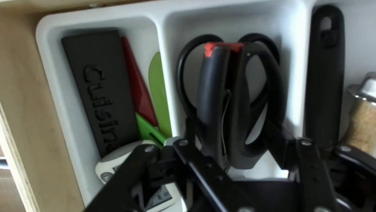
the black case at pixel column 99, row 88 - width (cm):
4.4
real length of the black case at pixel column 99, row 88 (cm):
10.4
the black case at pixel column 99, row 88 depth (cm):
18.6
the black handle at pixel column 324, row 76 z distance from camera (cm):
16.5
